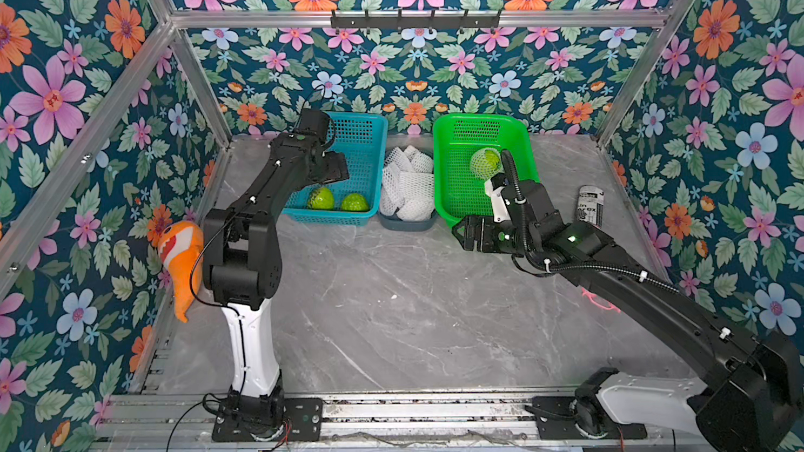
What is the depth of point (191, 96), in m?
1.086
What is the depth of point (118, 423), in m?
0.765
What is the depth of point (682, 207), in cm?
94.7
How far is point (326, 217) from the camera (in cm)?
99.2
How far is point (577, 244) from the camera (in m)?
0.553
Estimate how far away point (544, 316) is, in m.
0.880
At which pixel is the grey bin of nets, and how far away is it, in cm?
(388, 223), 101.1 cm
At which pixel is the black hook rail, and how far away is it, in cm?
(399, 21), 93.5 cm
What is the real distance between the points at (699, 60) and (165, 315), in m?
1.353
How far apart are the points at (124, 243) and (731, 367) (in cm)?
101.1
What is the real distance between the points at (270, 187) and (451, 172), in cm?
63.2
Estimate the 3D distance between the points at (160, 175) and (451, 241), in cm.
73.3
